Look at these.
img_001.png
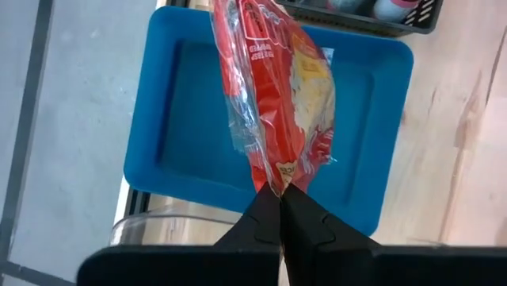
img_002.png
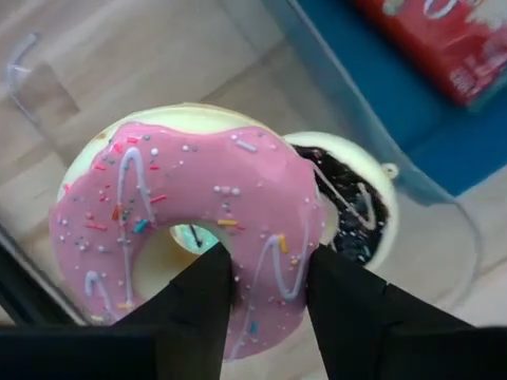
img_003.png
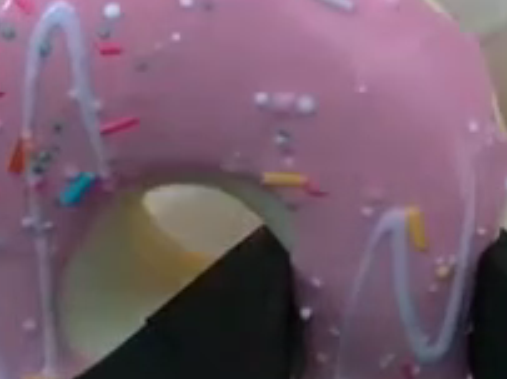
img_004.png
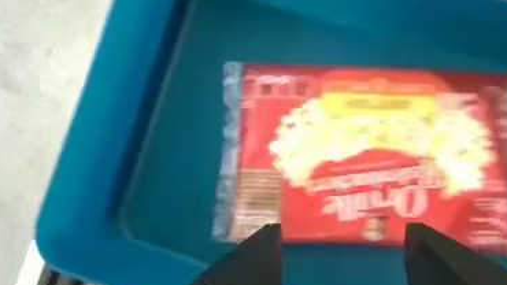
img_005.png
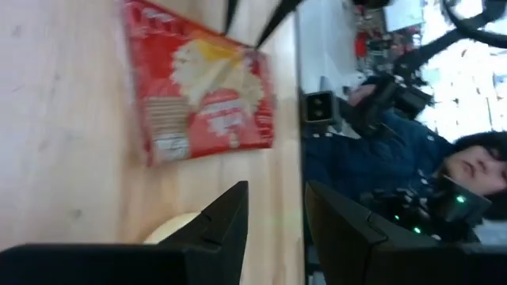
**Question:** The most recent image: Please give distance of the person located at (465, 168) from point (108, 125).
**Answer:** 88.1 cm

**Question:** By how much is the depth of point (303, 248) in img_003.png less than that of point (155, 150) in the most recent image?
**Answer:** 5.4 cm

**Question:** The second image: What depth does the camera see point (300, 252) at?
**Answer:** 8.9 cm

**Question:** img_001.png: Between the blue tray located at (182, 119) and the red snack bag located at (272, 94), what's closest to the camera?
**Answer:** the red snack bag

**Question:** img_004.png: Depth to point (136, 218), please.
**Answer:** 28.3 cm

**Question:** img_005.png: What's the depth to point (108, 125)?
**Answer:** 13.8 cm

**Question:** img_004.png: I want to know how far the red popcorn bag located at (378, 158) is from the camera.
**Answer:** 23.2 cm

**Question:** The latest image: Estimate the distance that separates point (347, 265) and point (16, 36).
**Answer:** 15.4 cm

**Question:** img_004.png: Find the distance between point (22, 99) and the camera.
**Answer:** 126.8 cm

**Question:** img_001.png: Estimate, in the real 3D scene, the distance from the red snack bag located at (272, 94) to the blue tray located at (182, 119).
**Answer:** 24.3 cm

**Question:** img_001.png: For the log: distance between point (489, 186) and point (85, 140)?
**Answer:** 146.3 cm

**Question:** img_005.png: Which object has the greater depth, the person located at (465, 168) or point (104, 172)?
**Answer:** the person located at (465, 168)

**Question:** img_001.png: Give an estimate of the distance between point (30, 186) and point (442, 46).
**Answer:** 172.3 cm

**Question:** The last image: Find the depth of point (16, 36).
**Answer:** 10.8 cm

